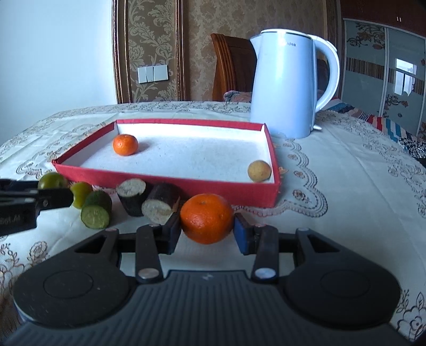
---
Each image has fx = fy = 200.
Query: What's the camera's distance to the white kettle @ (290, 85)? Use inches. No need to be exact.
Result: About 14 inches.
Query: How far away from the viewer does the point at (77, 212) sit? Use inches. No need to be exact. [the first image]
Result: About 8 inches.
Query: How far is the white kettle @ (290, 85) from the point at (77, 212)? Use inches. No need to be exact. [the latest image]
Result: About 17 inches.
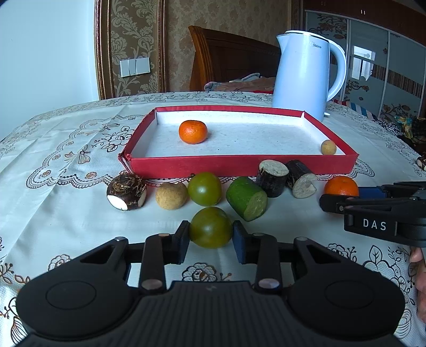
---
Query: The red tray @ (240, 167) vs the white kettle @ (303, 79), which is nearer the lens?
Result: The red tray.
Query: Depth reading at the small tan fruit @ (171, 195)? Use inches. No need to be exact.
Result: About 7 inches.
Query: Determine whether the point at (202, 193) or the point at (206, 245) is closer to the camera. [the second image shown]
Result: The point at (206, 245).
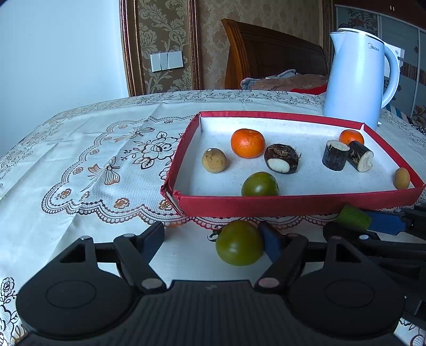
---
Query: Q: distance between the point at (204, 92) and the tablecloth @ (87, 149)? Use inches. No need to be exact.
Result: About 15 inches.
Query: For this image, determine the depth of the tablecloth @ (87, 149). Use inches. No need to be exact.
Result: About 12 inches.
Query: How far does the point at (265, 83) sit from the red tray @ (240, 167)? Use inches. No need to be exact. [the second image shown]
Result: About 56 inches.
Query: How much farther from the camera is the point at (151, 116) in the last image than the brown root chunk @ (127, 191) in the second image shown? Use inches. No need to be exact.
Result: 9 inches.
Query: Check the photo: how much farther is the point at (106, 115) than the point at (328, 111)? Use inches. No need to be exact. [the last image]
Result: About 3 inches.
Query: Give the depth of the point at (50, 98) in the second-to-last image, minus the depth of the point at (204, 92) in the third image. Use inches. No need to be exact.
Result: 4 inches.
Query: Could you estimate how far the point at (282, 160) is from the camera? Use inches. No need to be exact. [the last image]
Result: About 8 inches.
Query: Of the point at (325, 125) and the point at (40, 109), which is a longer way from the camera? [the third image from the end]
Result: The point at (40, 109).
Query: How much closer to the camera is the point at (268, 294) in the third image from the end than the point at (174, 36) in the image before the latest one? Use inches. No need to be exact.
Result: 37 inches.
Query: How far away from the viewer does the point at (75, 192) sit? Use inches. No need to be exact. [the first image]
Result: About 8 inches.
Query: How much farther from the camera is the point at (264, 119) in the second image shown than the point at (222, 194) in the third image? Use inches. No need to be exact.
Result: 7 inches.
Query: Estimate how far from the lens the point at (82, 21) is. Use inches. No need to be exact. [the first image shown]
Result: About 26 inches.
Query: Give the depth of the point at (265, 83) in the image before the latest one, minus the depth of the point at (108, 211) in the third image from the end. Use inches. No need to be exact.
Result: 47 inches.
